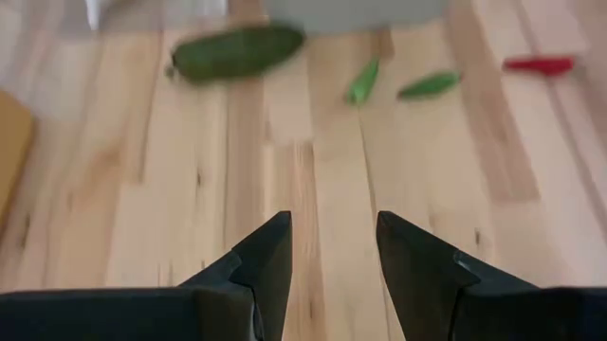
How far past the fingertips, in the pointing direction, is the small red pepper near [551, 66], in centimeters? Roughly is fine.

19 cm more.

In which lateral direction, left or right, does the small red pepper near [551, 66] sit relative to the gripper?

Right, as far as I can tell.

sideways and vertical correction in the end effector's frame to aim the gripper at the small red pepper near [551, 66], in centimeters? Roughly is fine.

Move 21 cm right and 5 cm up.

